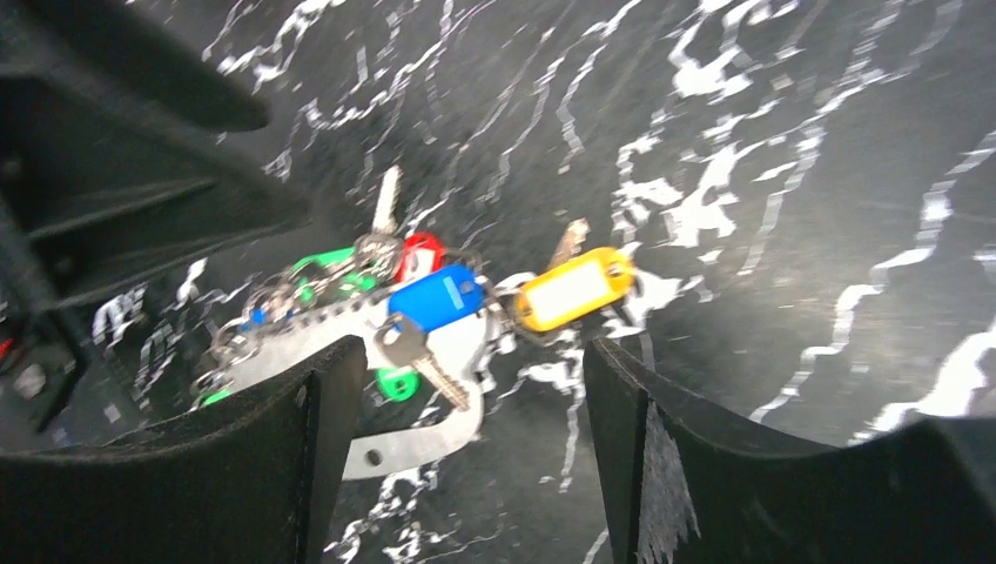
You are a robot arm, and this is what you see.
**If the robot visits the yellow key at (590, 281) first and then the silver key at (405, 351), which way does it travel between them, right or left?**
left

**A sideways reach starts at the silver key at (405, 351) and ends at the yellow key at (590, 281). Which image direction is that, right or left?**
right

